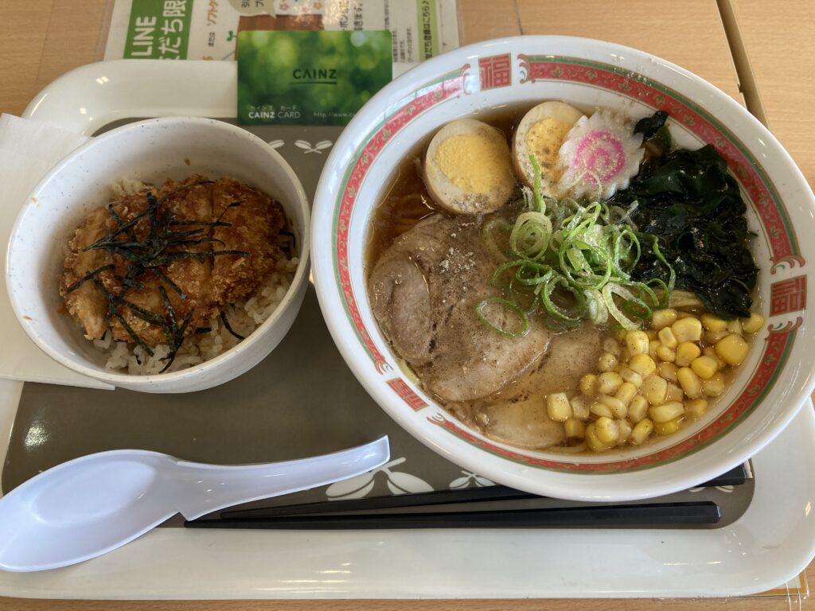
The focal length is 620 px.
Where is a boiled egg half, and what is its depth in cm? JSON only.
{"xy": [469, 168], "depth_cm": 28.6}
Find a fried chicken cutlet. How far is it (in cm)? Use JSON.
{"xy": [169, 258], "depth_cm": 26.3}
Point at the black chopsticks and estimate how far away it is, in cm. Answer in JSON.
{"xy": [469, 513], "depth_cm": 25.4}
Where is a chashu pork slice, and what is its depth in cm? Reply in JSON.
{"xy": [446, 310], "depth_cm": 27.5}
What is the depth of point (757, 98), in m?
0.346
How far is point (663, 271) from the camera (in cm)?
27.5
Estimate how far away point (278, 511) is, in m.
0.254
